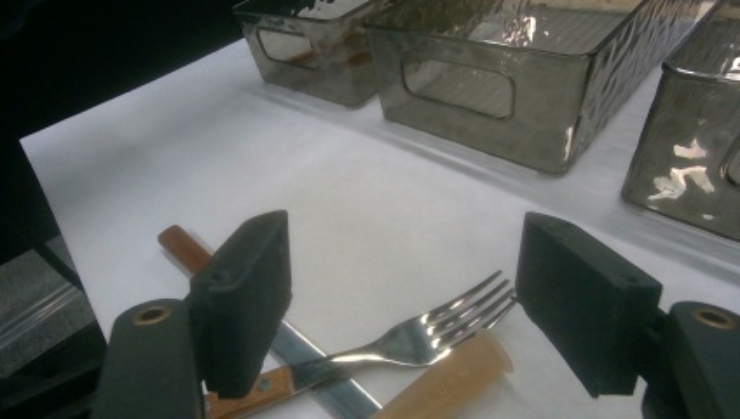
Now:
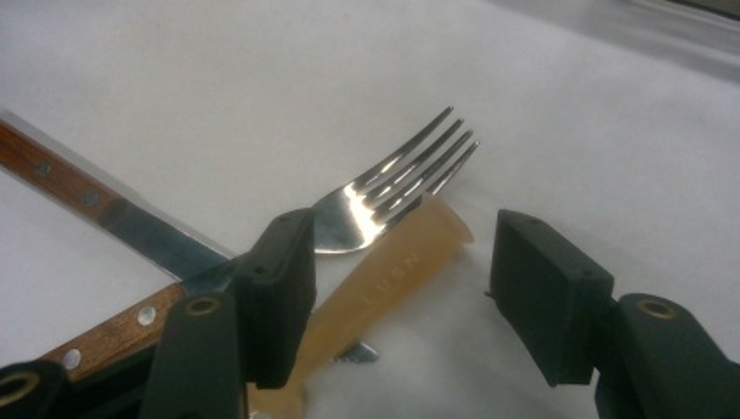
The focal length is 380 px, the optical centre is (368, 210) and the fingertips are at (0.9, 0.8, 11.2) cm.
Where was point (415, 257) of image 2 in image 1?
[467, 372]
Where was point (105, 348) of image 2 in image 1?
[228, 404]
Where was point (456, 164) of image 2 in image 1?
[503, 312]
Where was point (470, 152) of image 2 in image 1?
[513, 302]
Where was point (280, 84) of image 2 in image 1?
[379, 240]
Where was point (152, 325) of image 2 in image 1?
[266, 392]
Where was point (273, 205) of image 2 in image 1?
[362, 322]
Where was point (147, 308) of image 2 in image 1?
[264, 379]
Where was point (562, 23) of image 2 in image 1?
[590, 223]
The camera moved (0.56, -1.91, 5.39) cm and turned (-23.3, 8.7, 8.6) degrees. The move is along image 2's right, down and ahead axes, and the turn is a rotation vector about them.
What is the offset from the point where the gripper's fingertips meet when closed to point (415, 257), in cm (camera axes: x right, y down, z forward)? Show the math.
Match in image 1: (467, 372)
Lens distortion: small
With the camera's turn undone = (467, 372) rotated by (23.3, -8.7, -8.6) degrees = (411, 196)
Disparity in y = 196 - 257 = -61 px
Pixels from centre = 196 - 210 = -14 px
Depth = (focal length * move down - pixels from centre * move ahead) / disparity = (380 * (-1.91) - (-14) * 5.39) / (-61) = (-725.8 - (-75.46)) / (-61) = -650.34 / (-61) = 10.7 cm
Right of the camera = (x - centre x) * depth / focal length = (415 - 368) * 10.7 / 380 = 1.3 cm
Down from the camera = (y - centre y) * depth / focal length = (257 - 210) * 10.7 / 380 = 1.3 cm
Offset = (right, down, depth) - fingertips = (1.3, 1.3, 10.7) - (0.9, 0.8, 11.2) = (0.4, 0.5, -0.5) cm
Between the fingers? yes
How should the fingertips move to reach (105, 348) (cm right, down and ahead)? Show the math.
Match in image 1: (228, 404)
Lens distortion: small
With the camera's turn undone = (228, 404) rotated by (23.3, -8.7, -8.6) degrees = (198, 262)
Disparity in x = 198 - 105 = 93 px
Pixels from centre = 198 - 368 = -170 px
Depth = (focal length * move right - pixels from centre * move ahead) / disparity = (380 * 0.56 - (-170) * 5.39) / 93 = (212.8 - (-916.3)) / 93 = 1129.1 / 93 = 12.1 cm
Right of the camera = (x - centre x) * depth / focal length = (105 - 368) * 12.1 / 380 = -8.4 cm
Down from the camera = (y - centre y) * depth / focal length = (348 - 210) * 12.1 / 380 = 4.4 cm
Offset = (right, down, depth) - fingertips = (-8.4, 4.4, 12.1) - (0.9, 0.8, 11.2) = (-9.3, 3.6, 0.9) cm
Between the fingers? no
